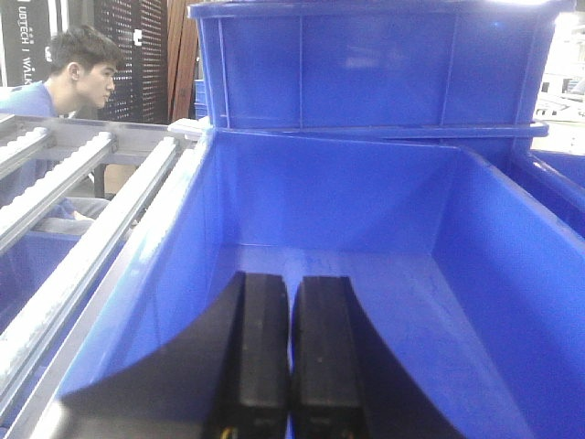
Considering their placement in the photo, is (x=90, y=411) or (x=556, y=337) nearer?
(x=90, y=411)

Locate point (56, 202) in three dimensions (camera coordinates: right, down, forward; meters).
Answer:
(-0.415, 0.007, 0.839)

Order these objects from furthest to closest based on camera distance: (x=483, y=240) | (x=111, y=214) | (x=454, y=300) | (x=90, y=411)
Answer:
1. (x=111, y=214)
2. (x=454, y=300)
3. (x=483, y=240)
4. (x=90, y=411)

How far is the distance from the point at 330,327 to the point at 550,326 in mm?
376

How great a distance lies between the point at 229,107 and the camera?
597mm

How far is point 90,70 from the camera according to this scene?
141.3 cm

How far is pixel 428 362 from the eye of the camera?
467 mm

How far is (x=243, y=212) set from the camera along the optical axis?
629mm

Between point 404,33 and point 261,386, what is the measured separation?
555 mm

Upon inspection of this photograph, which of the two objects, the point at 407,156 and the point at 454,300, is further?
the point at 407,156

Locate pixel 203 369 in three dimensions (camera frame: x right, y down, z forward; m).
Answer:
(-0.013, 0.028, 0.074)

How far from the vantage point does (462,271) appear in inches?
21.99

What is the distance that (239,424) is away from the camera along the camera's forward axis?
0.246 ft

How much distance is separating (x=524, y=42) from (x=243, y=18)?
350 mm

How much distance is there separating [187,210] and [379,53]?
0.328 meters

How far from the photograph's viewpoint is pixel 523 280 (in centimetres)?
43.0

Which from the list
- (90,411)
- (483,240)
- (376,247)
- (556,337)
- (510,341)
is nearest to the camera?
(90,411)

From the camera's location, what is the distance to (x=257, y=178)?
610 mm

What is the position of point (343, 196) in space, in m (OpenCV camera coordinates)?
(0.086, -0.004, 0.619)

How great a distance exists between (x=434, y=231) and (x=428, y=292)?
10.0 cm

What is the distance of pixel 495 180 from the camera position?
1.633 feet

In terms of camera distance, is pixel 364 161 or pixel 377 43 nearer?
pixel 377 43

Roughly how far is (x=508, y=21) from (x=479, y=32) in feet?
0.117
